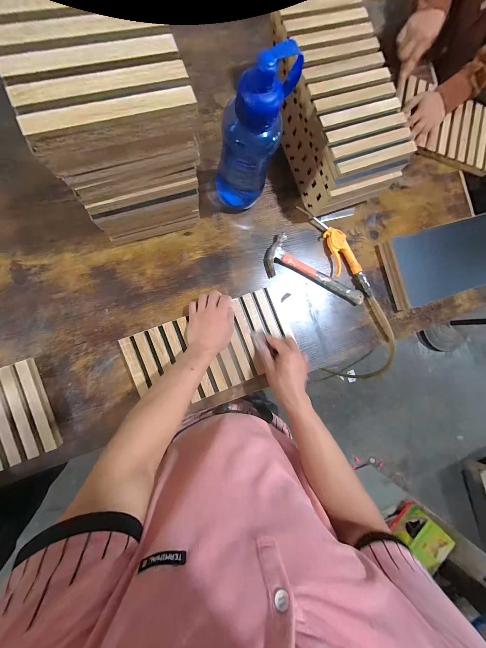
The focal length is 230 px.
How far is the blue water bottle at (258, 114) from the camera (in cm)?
41.6
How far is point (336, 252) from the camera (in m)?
0.558
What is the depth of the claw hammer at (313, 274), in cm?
55.9
